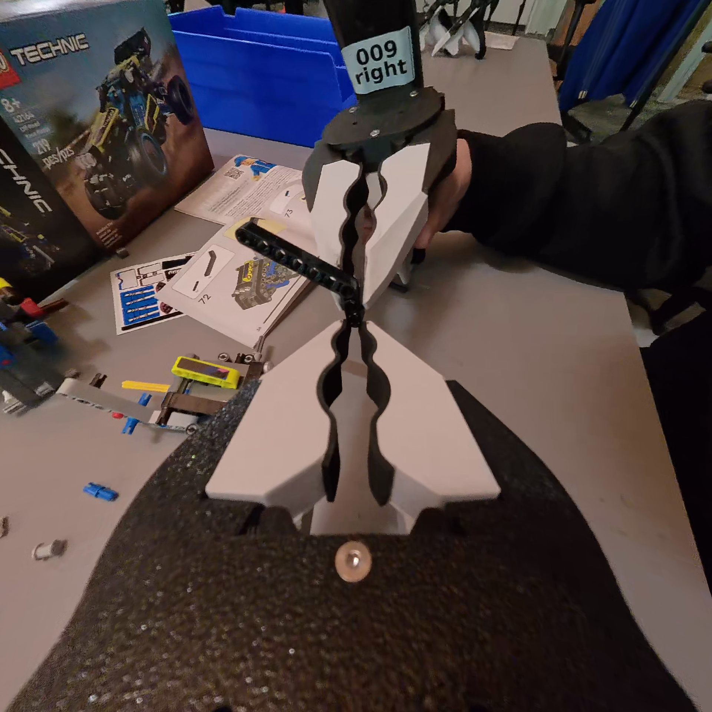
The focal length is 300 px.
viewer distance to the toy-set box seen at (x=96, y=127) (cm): 23.6
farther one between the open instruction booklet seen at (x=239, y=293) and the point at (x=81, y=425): open instruction booklet seen at (x=239, y=293)
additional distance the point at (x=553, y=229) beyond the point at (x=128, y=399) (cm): 6.8
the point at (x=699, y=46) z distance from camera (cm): 286.3
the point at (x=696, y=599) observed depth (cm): 14.7
